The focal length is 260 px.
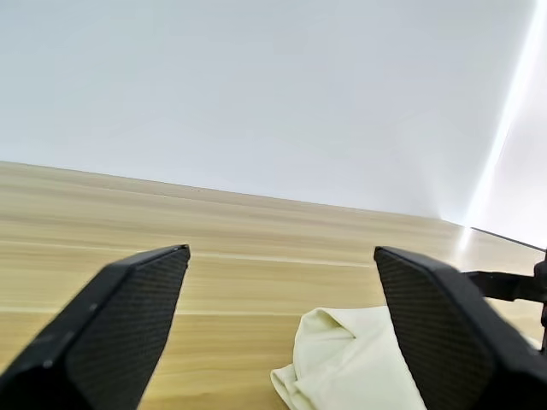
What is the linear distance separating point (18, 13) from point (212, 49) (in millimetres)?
332

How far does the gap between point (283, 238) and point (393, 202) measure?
0.440 metres

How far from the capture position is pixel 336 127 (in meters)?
0.615

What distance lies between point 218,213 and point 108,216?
0.568 feet

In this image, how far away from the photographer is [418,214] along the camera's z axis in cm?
75.4

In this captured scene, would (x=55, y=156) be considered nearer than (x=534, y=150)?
Yes

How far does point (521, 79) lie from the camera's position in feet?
2.263

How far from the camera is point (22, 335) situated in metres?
0.172

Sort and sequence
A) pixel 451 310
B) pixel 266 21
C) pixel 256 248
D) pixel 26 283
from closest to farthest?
1. pixel 451 310
2. pixel 26 283
3. pixel 256 248
4. pixel 266 21

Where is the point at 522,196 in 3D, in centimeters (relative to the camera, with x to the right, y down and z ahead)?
(69.4, -6.9, 72.9)

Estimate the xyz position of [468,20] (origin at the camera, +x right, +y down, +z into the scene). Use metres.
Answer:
(0.451, -0.471, 0.600)

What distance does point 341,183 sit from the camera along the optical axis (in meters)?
0.670

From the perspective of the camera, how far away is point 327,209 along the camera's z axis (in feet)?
2.120

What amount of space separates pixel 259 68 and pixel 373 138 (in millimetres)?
316

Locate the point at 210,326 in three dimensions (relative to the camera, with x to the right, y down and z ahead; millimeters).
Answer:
(-56, 88, 215)

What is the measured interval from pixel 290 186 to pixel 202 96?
0.902ft

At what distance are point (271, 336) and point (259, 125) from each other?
47.3 cm

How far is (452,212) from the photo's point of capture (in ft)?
2.558

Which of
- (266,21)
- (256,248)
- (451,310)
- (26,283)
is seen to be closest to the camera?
(451,310)

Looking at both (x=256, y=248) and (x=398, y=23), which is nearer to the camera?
(x=256, y=248)

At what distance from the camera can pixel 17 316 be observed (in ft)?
0.610

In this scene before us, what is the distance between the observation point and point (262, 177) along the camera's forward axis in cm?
61.9

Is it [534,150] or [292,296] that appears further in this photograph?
[534,150]
